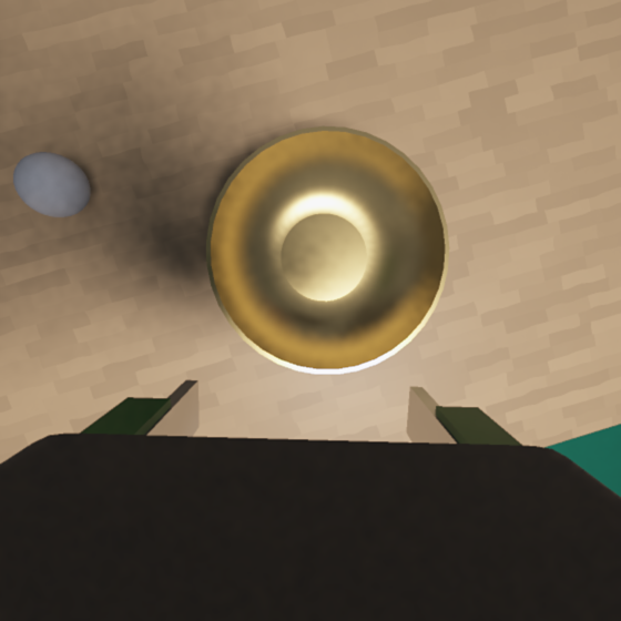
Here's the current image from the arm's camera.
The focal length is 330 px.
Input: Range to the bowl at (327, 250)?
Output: 27 cm.
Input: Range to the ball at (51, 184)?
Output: 22 cm.
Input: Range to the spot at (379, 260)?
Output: 27 cm.
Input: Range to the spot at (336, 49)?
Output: 26 cm.
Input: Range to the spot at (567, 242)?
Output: 29 cm.
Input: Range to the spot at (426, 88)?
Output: 26 cm.
